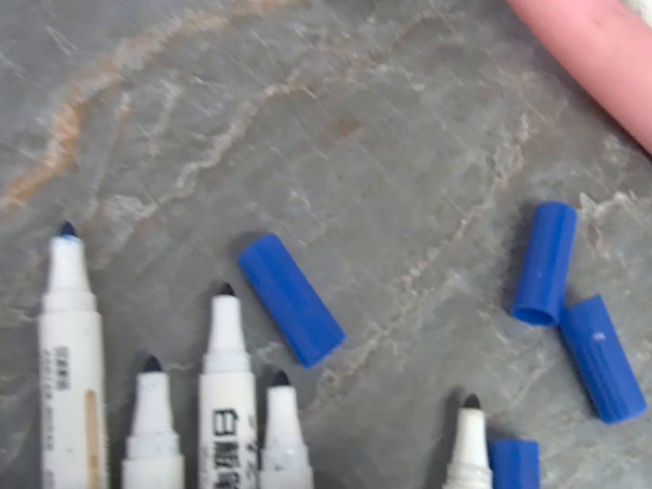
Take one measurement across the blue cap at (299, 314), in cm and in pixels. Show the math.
True span ≈ 3.4 cm
Opposite edges: (251, 244), (327, 355)
Span in pixels = √((327 − 251)² + (355 − 244)²) = 135 px
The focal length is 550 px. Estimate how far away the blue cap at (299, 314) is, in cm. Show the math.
Distance from the camera = focal length × true span / span in pixels = 550 × 3.4 / 135 = 13.9 cm
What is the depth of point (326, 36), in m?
0.18
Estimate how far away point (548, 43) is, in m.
0.17
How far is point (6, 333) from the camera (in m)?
0.14
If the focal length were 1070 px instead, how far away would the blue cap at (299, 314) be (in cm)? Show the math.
Distance from the camera = focal length × true span / span in pixels = 1070 × 3.4 / 135 = 26.9 cm
